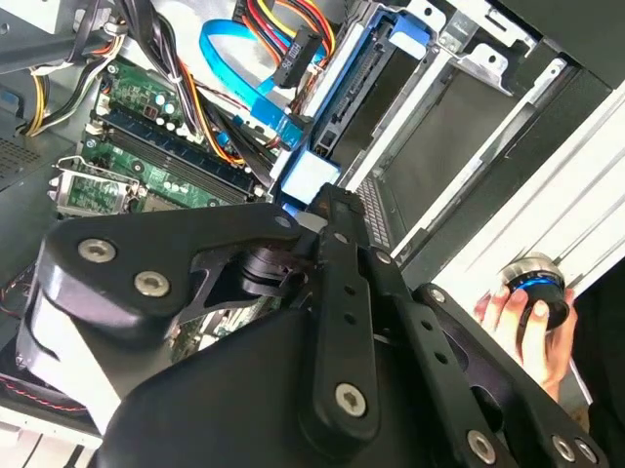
[INFO] black connector in view: YES
